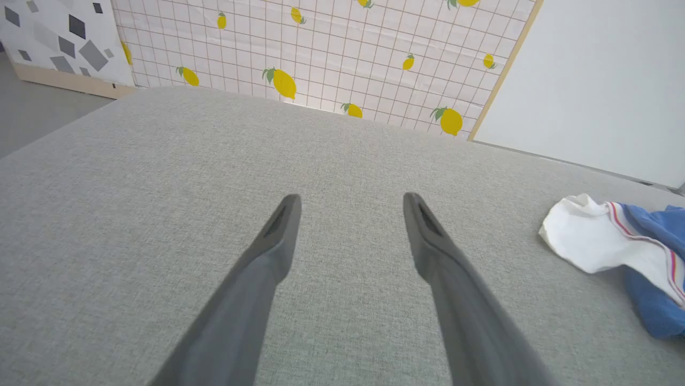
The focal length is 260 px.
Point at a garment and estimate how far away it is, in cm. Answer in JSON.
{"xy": [604, 246], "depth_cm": 24.9}
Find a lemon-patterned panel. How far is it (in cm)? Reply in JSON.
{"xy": [321, 53], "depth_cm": 82.0}
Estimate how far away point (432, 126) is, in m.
0.91
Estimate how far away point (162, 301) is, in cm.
15.6
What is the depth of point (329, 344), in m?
0.15
